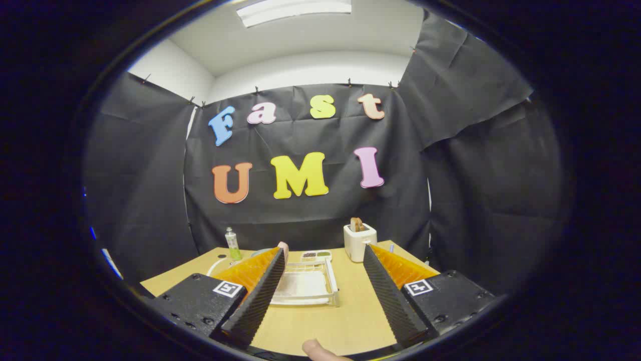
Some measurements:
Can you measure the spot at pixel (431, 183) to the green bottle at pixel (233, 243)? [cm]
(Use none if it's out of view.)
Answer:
~130.2 centimetres
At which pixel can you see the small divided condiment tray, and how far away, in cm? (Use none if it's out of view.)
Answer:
(316, 255), 75.2 centimetres
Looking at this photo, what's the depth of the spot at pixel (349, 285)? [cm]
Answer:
~45.5 centimetres
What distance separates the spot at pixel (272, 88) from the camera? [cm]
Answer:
~108.1 centimetres
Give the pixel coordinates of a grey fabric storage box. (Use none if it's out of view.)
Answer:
none
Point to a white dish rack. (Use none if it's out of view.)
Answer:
(305, 286)
